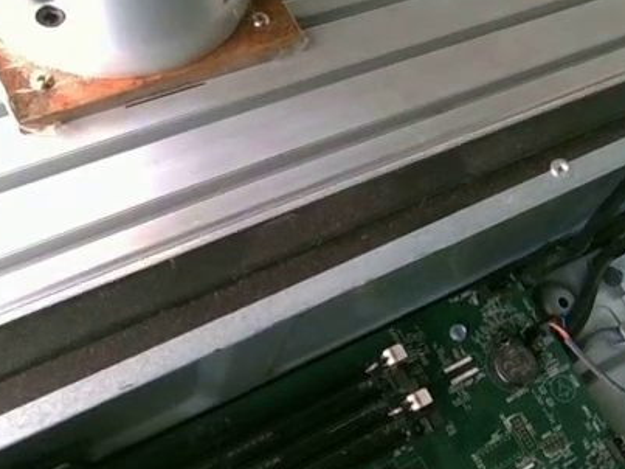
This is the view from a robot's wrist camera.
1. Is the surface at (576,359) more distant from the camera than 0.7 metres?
No.
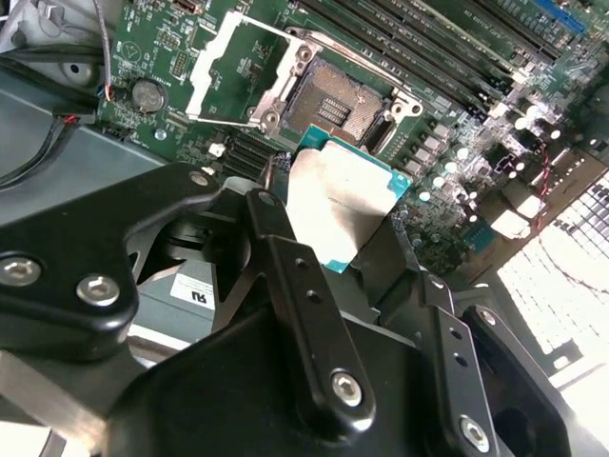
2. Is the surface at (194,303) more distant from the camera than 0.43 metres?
No.
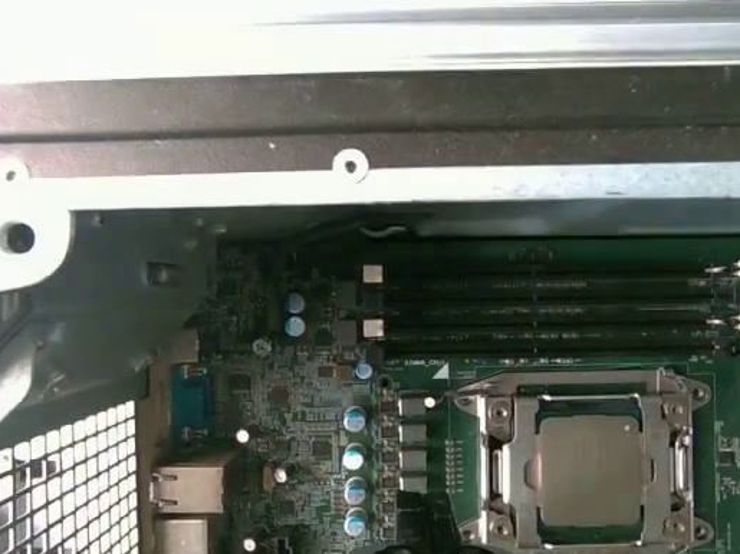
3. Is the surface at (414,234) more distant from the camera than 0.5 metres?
No.
